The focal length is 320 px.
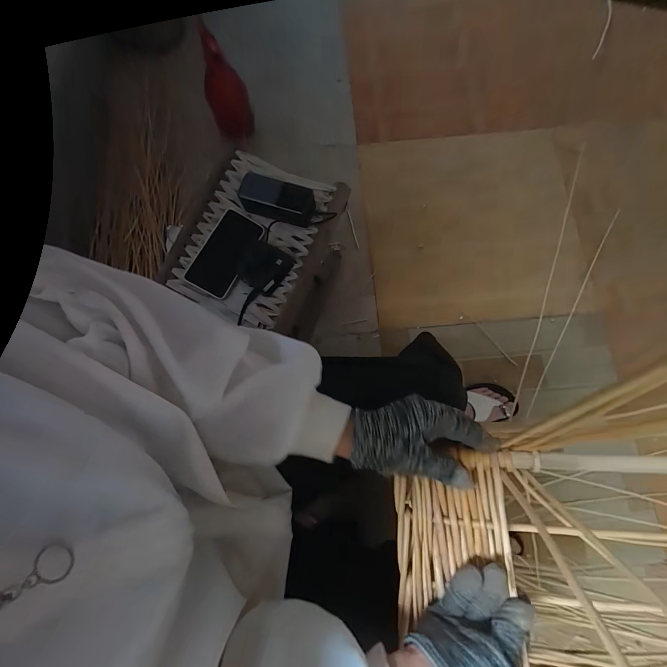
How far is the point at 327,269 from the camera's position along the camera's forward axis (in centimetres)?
85.7

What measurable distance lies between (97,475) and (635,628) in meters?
1.107

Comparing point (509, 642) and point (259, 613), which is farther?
point (259, 613)

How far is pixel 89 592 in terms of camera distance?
190 mm

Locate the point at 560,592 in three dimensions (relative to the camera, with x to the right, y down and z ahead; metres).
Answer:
(0.505, 0.579, 0.715)

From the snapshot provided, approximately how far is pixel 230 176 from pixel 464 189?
76.4 cm

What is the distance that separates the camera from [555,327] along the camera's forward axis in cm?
89.2

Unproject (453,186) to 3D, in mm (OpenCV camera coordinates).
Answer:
(377, -463, 1009)

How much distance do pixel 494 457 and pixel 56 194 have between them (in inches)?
49.06

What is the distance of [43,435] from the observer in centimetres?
17.9

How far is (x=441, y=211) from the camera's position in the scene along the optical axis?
1047 millimetres

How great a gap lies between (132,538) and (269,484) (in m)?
0.176

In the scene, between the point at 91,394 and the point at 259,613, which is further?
the point at 259,613

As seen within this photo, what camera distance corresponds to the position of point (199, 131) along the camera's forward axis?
3.253 feet

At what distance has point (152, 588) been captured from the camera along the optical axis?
218mm

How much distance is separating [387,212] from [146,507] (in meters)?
0.989

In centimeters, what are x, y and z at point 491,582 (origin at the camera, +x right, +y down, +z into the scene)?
(13.4, 21.1, 27.2)

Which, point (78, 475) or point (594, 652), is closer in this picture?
point (78, 475)

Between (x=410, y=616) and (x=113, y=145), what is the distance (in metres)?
1.300

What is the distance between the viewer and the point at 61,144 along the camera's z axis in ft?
3.087

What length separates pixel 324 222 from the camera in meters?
0.586

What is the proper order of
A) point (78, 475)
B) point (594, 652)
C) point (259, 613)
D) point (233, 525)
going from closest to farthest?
point (78, 475), point (259, 613), point (233, 525), point (594, 652)

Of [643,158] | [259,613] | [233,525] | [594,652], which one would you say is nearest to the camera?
[259,613]
